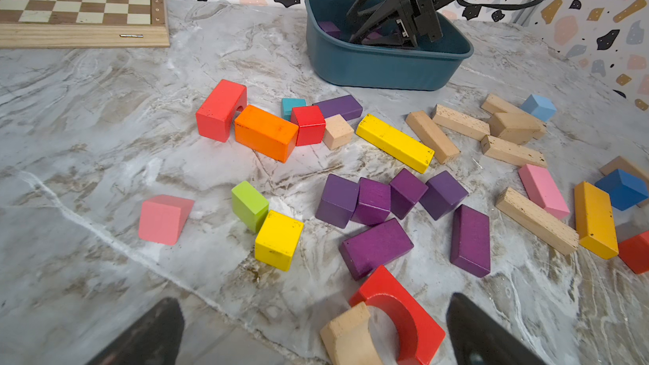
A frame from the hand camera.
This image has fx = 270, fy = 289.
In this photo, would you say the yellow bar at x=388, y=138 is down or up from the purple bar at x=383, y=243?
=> up
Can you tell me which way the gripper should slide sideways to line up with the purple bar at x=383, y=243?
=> right
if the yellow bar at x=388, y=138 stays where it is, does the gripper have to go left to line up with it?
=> nope
